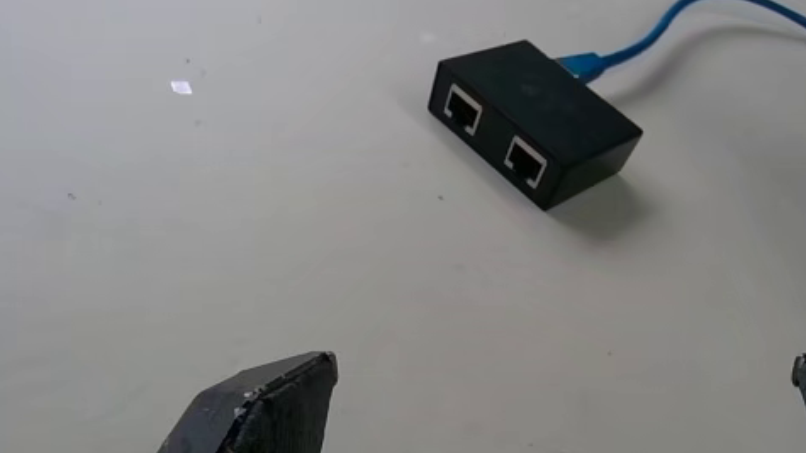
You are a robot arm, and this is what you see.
Q: I'm curious how wide the small black box at pixel (518, 109) is. [meters]
A: 0.062
Q: How far back from the lens is the small black box at pixel (518, 109)? [meters]
A: 0.205
